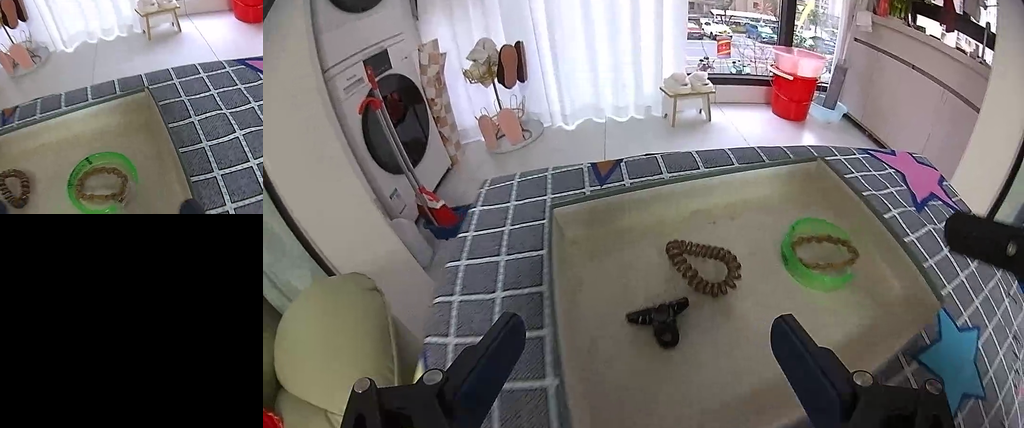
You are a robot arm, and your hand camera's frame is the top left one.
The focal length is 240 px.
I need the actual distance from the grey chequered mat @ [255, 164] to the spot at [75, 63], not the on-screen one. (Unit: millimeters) 1518 mm
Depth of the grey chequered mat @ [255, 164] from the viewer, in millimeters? 225 mm
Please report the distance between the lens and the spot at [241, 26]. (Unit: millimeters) 1556 mm
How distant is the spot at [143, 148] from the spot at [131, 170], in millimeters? 47 mm
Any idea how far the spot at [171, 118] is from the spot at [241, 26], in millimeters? 1595 mm
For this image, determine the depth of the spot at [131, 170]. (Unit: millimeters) 226 mm
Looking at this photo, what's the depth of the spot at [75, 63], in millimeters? 1609 mm
